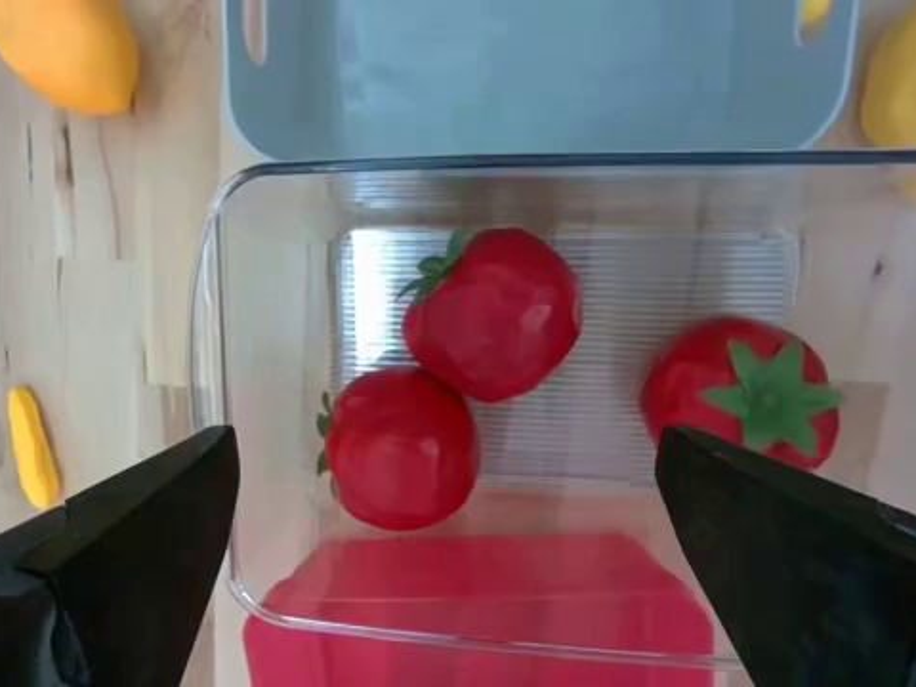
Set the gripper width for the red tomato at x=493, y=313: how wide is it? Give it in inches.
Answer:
2.6
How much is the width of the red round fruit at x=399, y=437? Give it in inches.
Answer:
2.4
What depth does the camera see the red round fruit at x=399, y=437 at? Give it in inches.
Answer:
9.2
